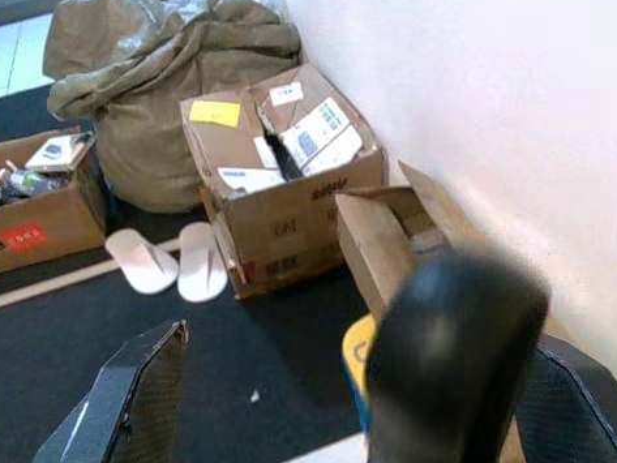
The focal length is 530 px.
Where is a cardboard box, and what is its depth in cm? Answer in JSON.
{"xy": [275, 231], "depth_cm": 88.6}
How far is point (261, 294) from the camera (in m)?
1.05
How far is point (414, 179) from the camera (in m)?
0.68
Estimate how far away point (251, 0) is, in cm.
105.7
